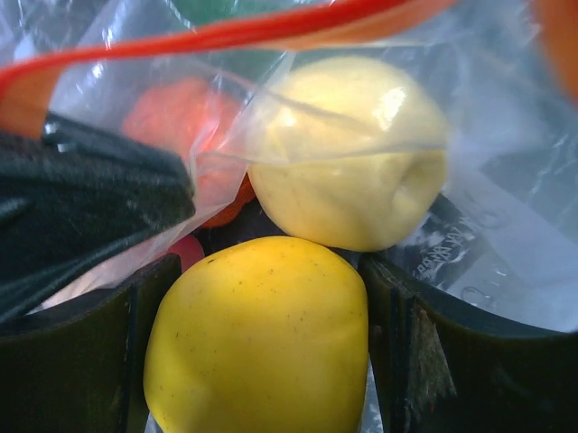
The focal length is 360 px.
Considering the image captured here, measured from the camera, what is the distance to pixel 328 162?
116mm

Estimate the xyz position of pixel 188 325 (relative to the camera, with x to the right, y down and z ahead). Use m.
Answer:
(-0.027, 0.028, 0.095)

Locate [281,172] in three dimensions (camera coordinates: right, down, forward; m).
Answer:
(-0.003, -0.016, 0.124)

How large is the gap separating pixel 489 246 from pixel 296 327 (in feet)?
0.392

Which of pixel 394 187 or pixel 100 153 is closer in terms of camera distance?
pixel 100 153

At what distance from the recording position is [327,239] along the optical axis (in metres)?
0.128

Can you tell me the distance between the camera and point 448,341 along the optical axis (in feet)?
0.230

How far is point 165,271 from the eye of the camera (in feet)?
0.407

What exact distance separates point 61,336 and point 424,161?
11.0 centimetres

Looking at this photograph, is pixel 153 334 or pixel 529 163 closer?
pixel 153 334

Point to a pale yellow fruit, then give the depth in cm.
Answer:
[348,158], 11.3 cm

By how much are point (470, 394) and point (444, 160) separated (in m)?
0.082

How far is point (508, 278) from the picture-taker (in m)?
0.164

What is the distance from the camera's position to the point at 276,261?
10.5 centimetres

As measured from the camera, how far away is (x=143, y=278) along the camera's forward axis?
108 mm

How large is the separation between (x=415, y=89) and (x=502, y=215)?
0.272 ft

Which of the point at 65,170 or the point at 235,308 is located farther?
the point at 235,308

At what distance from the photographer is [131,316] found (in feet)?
0.313

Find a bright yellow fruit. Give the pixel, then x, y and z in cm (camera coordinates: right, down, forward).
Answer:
(257, 343), at (-0.8, 3.2, 9.1)
